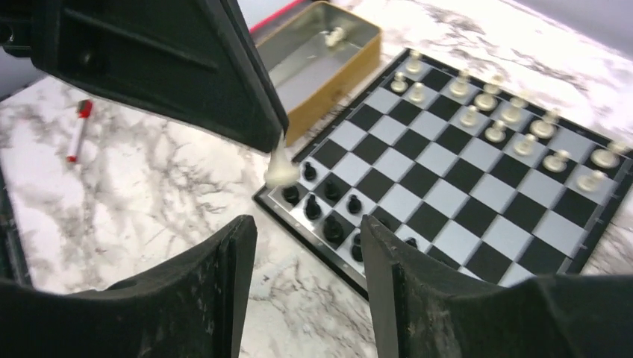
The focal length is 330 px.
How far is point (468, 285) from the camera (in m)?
0.069
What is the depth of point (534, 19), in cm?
44.3
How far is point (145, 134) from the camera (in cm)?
44.0
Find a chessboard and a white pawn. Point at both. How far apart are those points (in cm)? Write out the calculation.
Chessboard: at (493, 183), depth ≈ 32.0 cm
White pawn: at (398, 85), depth ≈ 39.2 cm
Offset in the image plane ≈ 14.1 cm
Depth offset = 39.2 - 32.0 = 7.2 cm
Straight-line distance = sqrt(offset in the image plane^2 + depth offset^2) = sqrt(14.1^2 + 7.2^2) = 15.8 cm
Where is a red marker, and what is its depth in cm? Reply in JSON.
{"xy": [84, 106], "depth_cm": 47.1}
